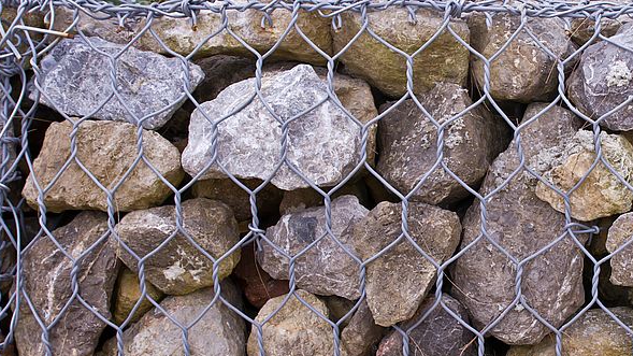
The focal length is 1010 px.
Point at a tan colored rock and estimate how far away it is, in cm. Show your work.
Position in the image: (102, 166)
Opposite edges: (30, 173), (180, 165)
Span in pixels = √((180 − 30)² + (173 − 165)²) = 150 px
Real span ≈ 10.9 cm
Depth = focal length × real span ÷ span in pixels = 1010 × 10.9 ÷ 150 = 73.4 cm
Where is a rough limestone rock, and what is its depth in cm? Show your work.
Position in the image: (520, 241)
Opposite edges: (512, 344), (535, 103)
Span in pixels = √((535 − 512)² + (344 − 103)²) = 242 px
Real span ≈ 17.7 cm
Depth = focal length × real span ÷ span in pixels = 1010 × 17.7 ÷ 242 = 73.9 cm
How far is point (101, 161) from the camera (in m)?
0.73
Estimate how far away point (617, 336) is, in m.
0.74
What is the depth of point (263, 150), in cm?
72.0
